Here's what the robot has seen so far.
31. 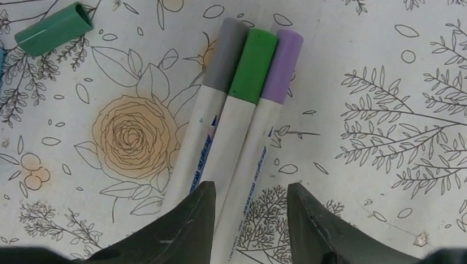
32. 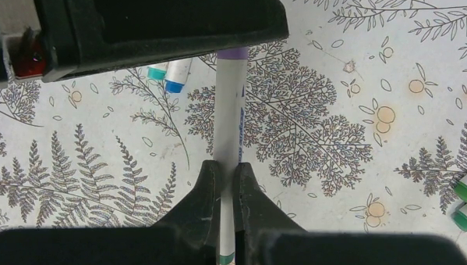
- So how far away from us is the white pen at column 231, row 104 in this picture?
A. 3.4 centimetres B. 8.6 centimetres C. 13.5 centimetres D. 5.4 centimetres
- C. 13.5 centimetres
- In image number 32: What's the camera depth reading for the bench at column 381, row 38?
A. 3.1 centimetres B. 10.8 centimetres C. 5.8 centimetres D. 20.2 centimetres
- D. 20.2 centimetres
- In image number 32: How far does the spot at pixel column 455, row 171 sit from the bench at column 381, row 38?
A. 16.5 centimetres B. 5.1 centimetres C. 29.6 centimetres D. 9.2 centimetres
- D. 9.2 centimetres
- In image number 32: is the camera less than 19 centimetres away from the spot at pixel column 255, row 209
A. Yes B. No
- A. Yes
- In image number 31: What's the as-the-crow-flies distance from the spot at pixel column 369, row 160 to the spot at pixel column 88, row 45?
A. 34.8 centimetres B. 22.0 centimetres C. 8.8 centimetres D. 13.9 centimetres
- D. 13.9 centimetres
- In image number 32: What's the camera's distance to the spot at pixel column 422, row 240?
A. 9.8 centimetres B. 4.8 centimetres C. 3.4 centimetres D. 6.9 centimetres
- C. 3.4 centimetres
